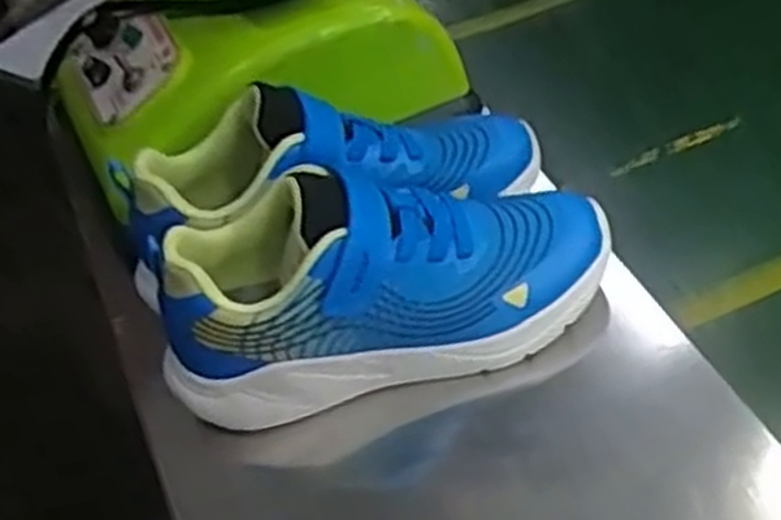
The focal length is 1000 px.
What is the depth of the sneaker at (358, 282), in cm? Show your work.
Edge pixels: (163, 330), (606, 216)
True size parallel to the image plane: about 22.6 cm
Apparent size = sqrt((606 - 163)^2 + (330 - 216)^2) = 457 px
Depth = focal length * true size / apparent size = 1000 * 22.6 / 457 = 49.5 cm
